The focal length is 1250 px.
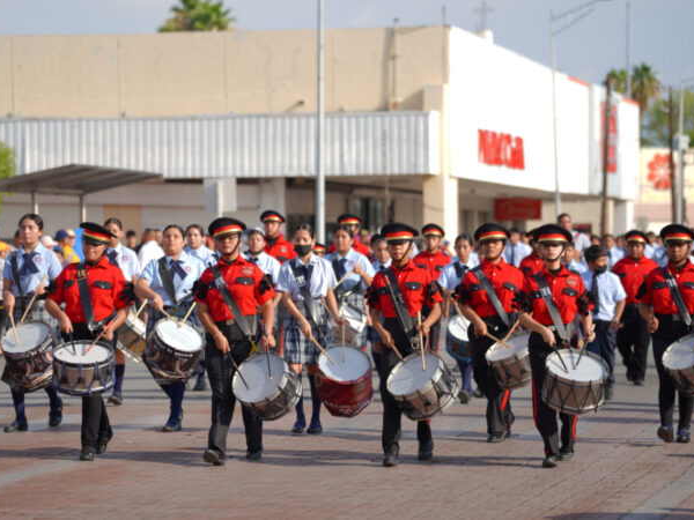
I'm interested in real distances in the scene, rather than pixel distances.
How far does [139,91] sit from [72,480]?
110 feet

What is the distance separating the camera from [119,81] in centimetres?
4152

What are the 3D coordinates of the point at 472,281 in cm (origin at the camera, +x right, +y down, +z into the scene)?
(110, 19, 1106)

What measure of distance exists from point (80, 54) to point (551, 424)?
112 ft

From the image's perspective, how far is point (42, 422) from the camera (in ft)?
41.1

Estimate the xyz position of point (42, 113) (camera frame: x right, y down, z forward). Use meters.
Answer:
(-10.20, -4.90, 41.63)

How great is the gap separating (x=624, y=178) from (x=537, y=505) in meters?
54.6

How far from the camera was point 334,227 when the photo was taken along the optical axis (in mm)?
44788

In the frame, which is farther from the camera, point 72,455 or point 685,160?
point 685,160

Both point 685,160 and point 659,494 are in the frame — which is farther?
point 685,160

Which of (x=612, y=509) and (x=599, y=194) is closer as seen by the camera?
(x=612, y=509)

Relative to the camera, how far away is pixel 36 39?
1641 inches

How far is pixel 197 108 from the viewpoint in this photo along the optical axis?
41.4m

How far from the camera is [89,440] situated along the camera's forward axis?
33.1 ft

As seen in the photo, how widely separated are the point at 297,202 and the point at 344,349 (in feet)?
108

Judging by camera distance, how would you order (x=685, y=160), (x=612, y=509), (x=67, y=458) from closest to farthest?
(x=612, y=509) < (x=67, y=458) < (x=685, y=160)

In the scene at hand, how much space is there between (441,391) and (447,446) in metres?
1.49

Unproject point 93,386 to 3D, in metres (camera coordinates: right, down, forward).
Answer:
(-2.01, 1.00, 9.84)

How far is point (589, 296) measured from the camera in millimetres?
10713

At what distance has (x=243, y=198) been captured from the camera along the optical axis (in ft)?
134

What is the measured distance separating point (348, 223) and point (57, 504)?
21.4 feet

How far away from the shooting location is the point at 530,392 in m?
15.5

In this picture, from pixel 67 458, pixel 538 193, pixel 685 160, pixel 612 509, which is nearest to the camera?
pixel 612 509
